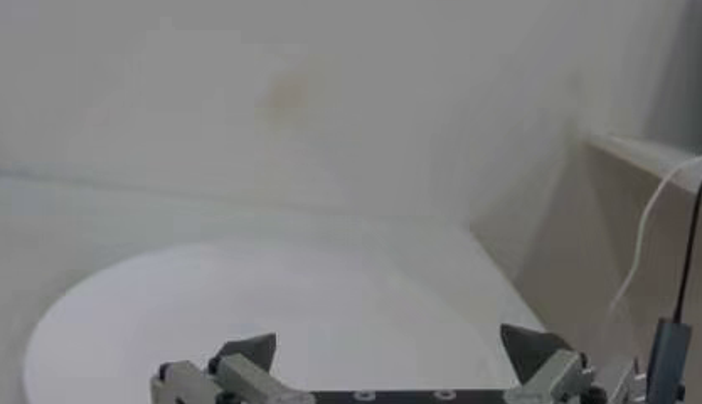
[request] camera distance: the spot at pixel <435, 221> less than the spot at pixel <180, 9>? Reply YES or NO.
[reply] NO
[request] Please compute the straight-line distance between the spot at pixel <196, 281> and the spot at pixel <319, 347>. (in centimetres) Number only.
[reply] 12.7
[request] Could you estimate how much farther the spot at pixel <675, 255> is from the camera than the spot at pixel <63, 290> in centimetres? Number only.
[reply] 33.9
